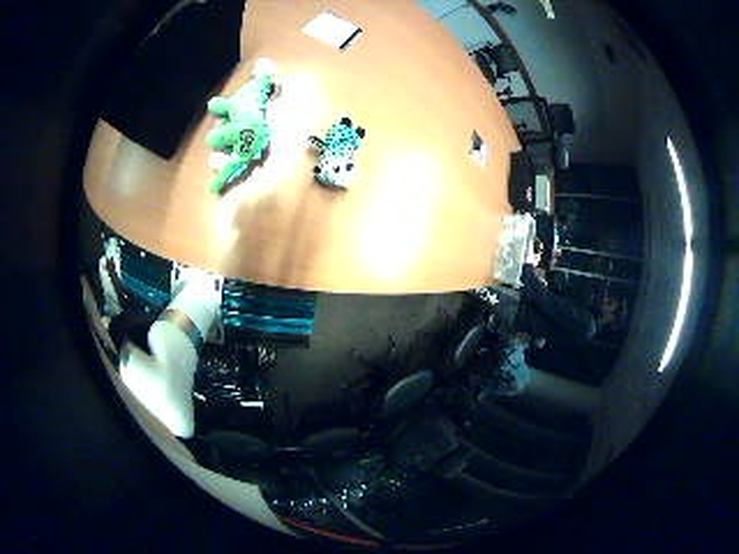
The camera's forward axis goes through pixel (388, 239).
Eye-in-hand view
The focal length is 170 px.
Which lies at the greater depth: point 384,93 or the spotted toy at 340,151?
point 384,93
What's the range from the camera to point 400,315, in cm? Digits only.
163
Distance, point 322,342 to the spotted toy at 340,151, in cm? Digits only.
141
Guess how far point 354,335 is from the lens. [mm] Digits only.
1345
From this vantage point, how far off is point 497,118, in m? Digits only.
0.91
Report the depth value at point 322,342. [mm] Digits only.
1174
